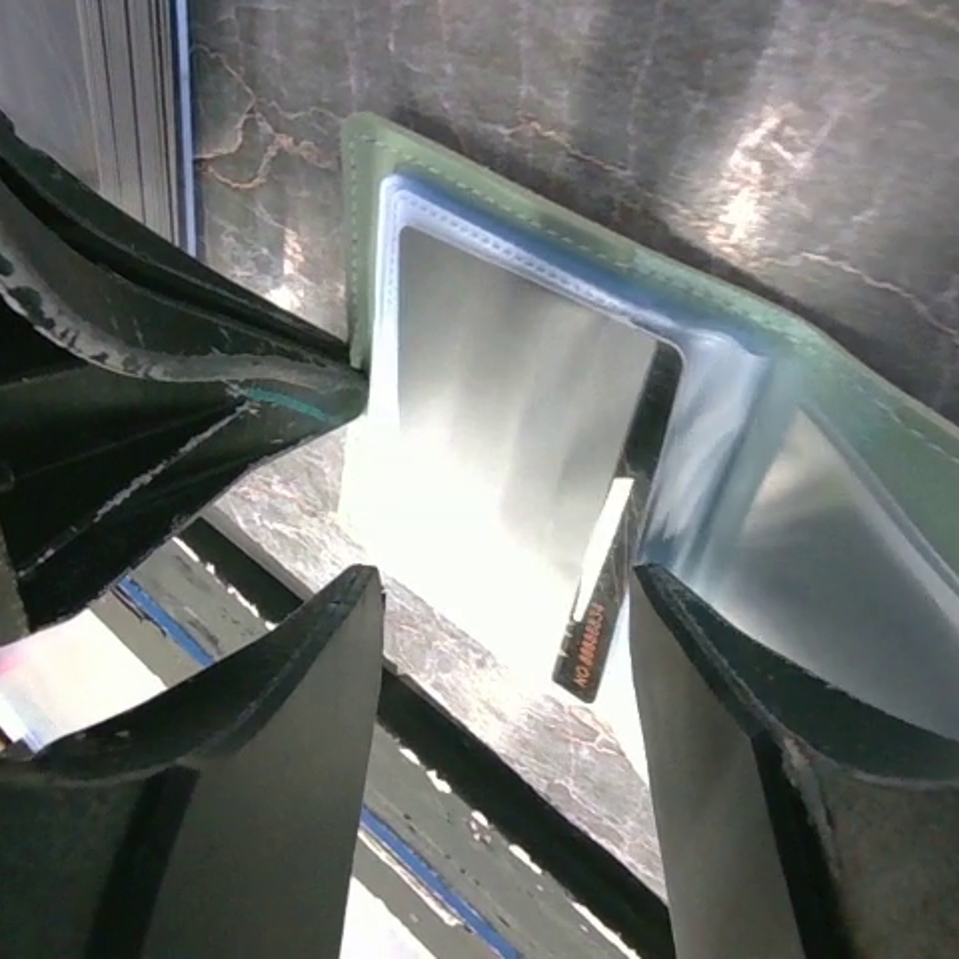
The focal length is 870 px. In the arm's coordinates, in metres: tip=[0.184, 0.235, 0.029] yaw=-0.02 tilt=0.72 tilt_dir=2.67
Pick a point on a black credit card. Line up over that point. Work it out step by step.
Black credit card: pixel (594, 620)
Spot straight below the gripper: (573, 526)
Gap right in the image ≈ 0.005 m
Gap up in the image ≈ -0.021 m
Image right, in the arm's axes = (cos(yaw), sin(yaw)) = (cos(-0.02), sin(-0.02)) = (1.000, -0.020)
Image up, in the arm's axes = (-sin(yaw), cos(yaw)) = (0.020, 1.000)
Move = gap right · image right + gap up · image up = 0.005 · (1.000, -0.020) + (-0.021) · (0.020, 1.000) = (0.005, -0.021) m
New position = tip + move = (0.184, 0.235) + (0.005, -0.021) = (0.189, 0.214) m
Length of the move = √(0.005² + (-0.021)²) = 0.022 m
Already lined up (within 0.02 m)? 0.022 ≥ 0.02, so no
